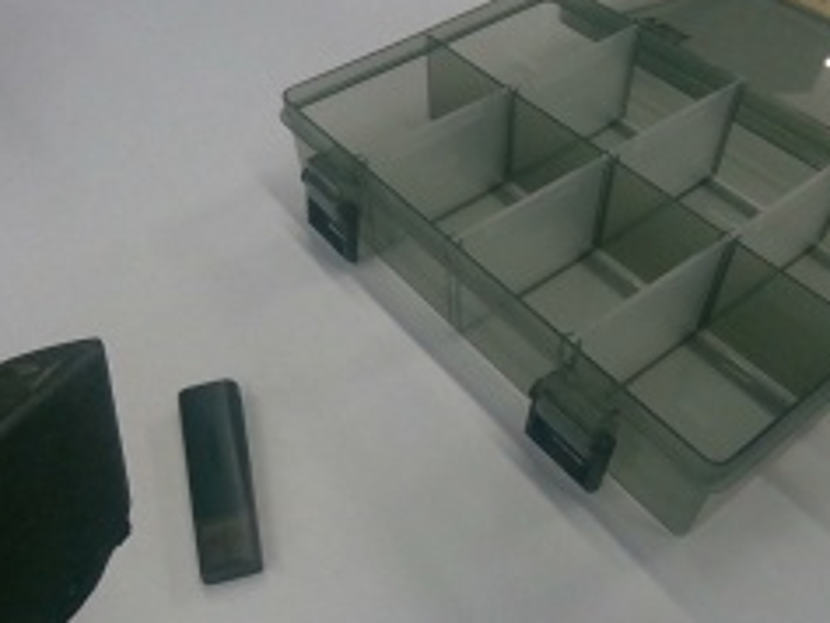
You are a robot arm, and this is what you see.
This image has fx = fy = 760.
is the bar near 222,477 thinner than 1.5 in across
Yes.
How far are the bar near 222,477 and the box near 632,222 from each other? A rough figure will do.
Roughly 6 in in a straight line.
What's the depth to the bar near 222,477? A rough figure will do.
About 8 in from the camera.
